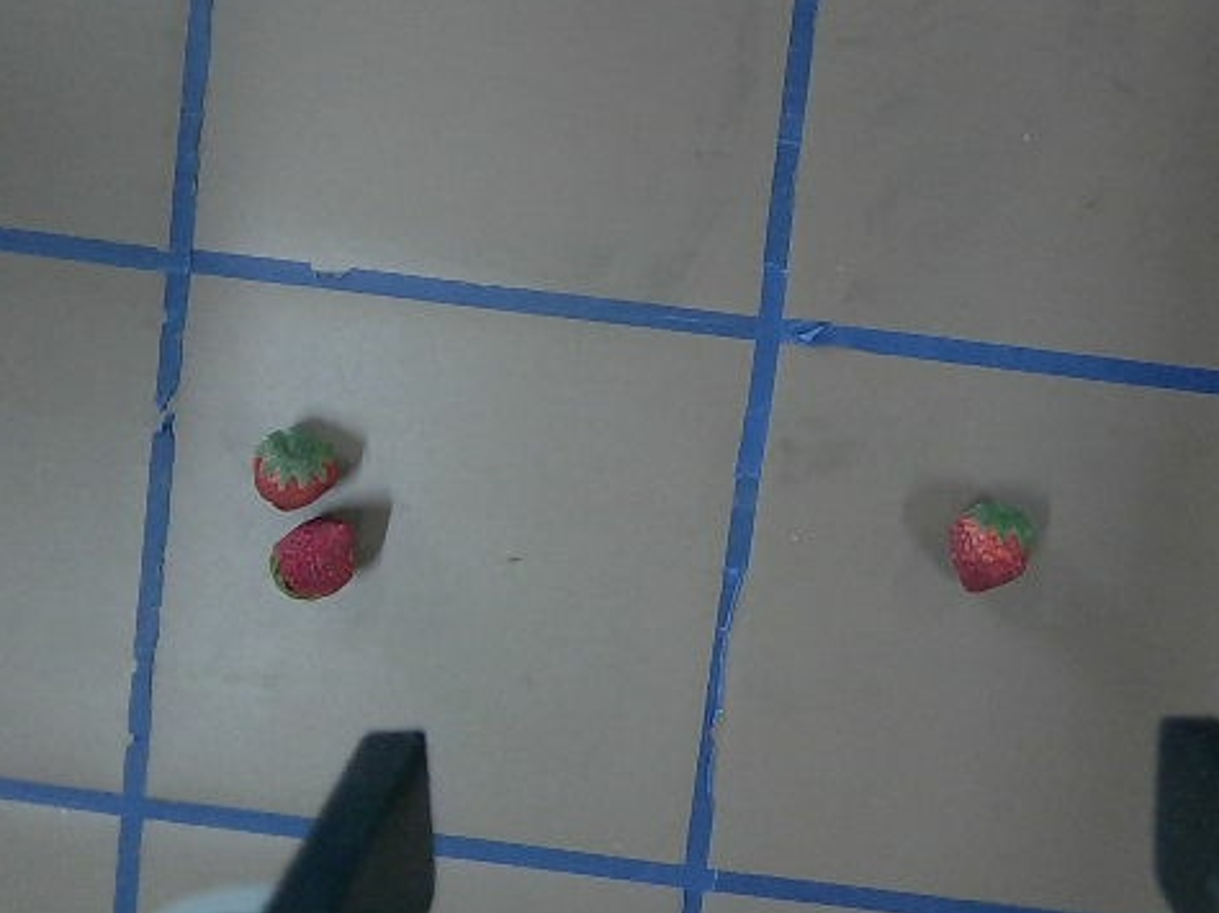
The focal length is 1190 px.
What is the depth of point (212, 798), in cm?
50.5
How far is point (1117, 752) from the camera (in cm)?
49.8
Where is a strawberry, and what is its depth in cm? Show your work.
Pixel: (294, 466)
Edges: (264, 439), (321, 496)
Span in the image = sqrt((321 - 264)^2 + (496 - 439)^2) = 81 px
True span ≈ 3.1 cm
Distance = focal length * true span / span in the image = 1190 * 3.1 / 81 = 45.5 cm
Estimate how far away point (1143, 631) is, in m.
0.49
